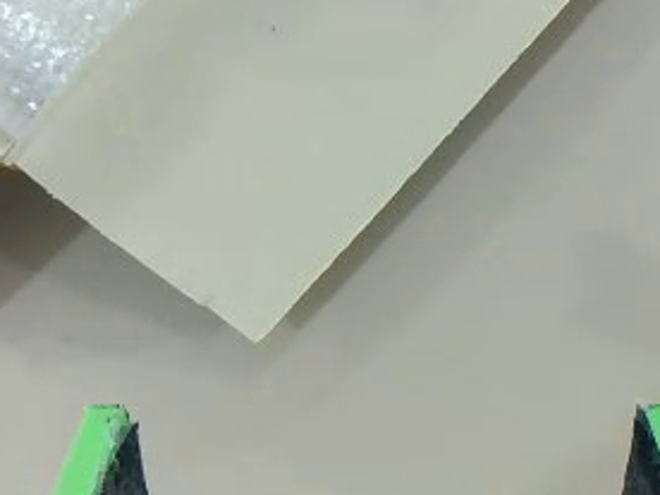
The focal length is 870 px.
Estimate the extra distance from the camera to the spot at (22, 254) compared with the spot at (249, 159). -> 7.3 cm behind.
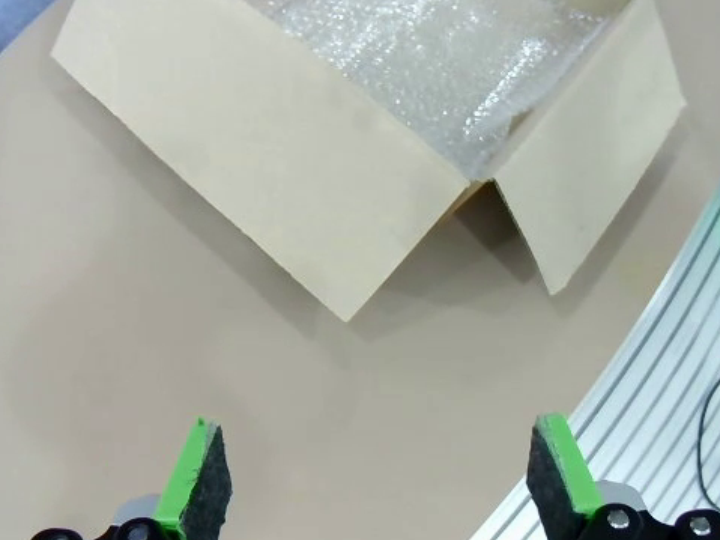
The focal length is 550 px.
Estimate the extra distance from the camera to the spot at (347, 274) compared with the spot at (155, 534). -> 26.8 cm behind.
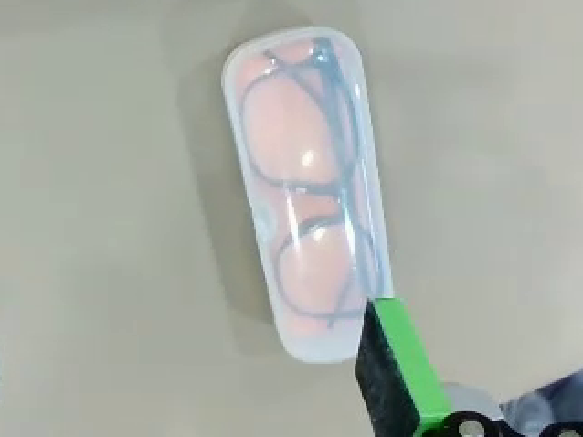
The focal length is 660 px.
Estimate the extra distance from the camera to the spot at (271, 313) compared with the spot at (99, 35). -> 8.2 cm behind.
